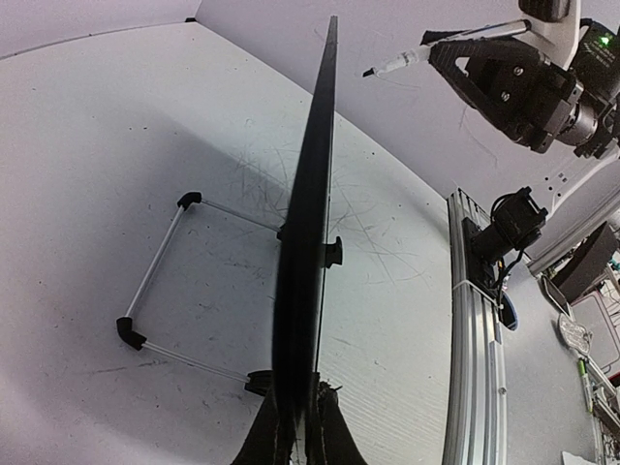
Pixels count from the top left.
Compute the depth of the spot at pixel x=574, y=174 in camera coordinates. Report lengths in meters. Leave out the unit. 0.412
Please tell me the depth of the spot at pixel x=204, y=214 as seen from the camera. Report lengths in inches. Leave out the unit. 12.2
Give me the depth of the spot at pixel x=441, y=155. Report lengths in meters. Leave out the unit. 0.668
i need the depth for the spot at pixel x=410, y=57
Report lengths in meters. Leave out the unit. 0.179
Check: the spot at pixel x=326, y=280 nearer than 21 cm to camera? no
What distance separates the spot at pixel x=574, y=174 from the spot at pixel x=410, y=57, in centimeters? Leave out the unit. 45.0
